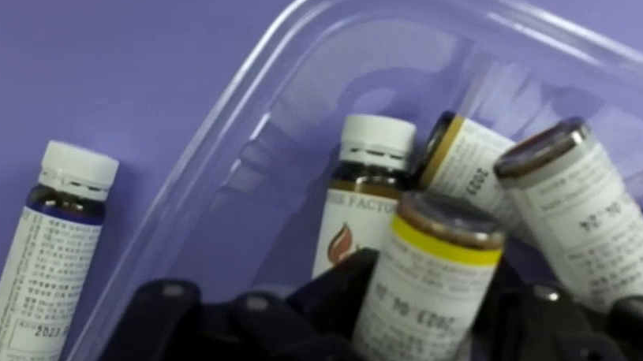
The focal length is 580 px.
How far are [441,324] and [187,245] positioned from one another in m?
0.099

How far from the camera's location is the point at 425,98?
18.7 cm

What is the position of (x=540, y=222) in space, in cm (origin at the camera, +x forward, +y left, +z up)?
(14.4, -5.4, -1.1)

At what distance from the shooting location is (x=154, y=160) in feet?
0.646

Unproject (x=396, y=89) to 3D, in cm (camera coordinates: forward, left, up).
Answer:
(18.9, -2.4, 2.9)

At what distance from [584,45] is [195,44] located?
126mm

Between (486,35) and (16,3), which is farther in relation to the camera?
(16,3)

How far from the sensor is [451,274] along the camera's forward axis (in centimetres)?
12.3

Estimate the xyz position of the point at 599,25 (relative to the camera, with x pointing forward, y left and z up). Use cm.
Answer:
(18.3, -8.6, 4.8)

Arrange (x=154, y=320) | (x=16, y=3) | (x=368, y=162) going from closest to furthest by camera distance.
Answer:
(x=154, y=320) → (x=368, y=162) → (x=16, y=3)

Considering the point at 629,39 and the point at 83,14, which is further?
the point at 83,14

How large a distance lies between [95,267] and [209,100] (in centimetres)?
6.9

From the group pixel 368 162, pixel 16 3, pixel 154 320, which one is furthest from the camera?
pixel 16 3

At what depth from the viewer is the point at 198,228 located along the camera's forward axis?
0.193 meters

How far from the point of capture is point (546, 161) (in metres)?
0.140

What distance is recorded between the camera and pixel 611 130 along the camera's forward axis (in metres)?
0.180

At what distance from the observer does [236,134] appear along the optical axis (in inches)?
7.65

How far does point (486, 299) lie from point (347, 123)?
6.3cm

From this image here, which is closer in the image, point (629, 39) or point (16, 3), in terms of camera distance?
point (629, 39)

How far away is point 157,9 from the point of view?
201mm

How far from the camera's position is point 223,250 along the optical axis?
0.629 feet

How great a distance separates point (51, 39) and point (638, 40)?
0.637 feet

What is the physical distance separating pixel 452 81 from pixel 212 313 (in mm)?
111
